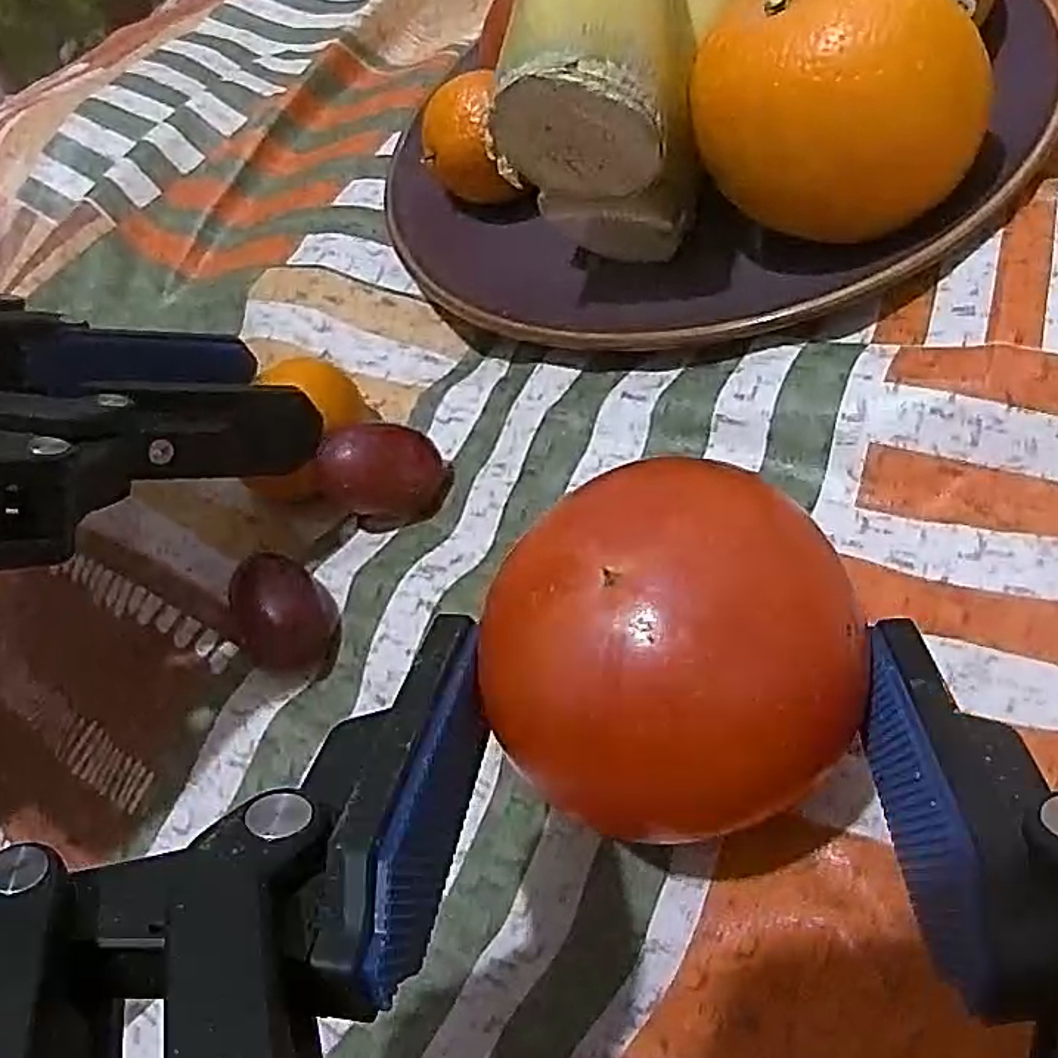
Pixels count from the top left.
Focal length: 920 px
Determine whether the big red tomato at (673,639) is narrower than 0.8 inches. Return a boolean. false
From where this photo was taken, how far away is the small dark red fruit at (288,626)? approximately 6.4 inches
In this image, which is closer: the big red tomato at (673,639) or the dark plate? the big red tomato
